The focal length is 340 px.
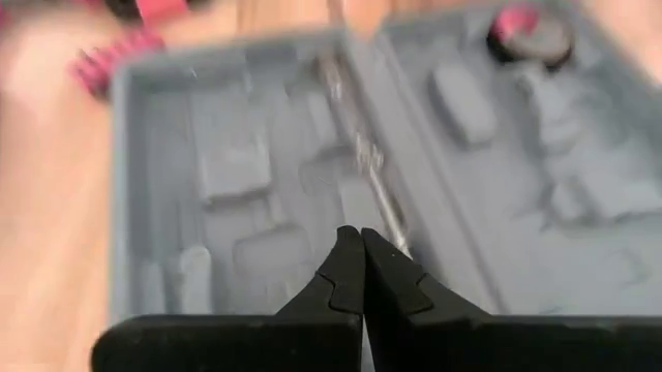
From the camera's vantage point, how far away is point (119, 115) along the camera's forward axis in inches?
6.03

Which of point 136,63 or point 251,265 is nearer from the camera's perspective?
point 251,265

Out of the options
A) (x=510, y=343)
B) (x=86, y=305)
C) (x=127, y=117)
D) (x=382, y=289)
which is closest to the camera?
(x=510, y=343)

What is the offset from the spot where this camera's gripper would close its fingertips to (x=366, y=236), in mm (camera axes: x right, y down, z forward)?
(0, -5, -9)

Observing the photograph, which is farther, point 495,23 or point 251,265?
point 495,23

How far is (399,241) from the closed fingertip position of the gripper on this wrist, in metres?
0.03

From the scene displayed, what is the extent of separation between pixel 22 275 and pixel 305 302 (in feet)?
0.48

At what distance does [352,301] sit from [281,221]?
3.51 inches

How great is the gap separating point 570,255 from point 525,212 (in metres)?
0.03

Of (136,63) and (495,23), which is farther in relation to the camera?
(495,23)

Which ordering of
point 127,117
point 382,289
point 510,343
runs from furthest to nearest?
point 127,117
point 382,289
point 510,343

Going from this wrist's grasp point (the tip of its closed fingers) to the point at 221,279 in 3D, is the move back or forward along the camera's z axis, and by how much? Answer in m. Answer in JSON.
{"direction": "forward", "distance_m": 0.027}

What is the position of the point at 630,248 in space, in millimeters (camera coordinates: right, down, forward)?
(134, 27, 149)

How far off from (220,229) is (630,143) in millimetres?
208

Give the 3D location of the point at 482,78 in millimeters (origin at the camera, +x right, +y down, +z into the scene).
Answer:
(84, -63, 189)

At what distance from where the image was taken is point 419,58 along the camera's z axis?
0.647 ft

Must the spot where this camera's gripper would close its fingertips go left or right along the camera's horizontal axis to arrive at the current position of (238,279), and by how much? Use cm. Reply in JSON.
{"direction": "left", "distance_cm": 4.9}

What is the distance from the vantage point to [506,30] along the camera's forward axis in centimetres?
19.0

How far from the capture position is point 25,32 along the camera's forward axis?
0.654 feet

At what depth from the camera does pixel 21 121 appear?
17.1 cm

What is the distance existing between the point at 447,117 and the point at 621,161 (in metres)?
0.09

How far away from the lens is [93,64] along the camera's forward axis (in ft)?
0.60

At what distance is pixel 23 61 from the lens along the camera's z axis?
0.621 feet

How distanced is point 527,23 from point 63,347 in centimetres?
27.3

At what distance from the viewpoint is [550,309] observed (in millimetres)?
137

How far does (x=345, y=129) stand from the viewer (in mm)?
167

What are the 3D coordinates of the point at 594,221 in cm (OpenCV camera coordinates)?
(12.1, 1.5, 15.4)
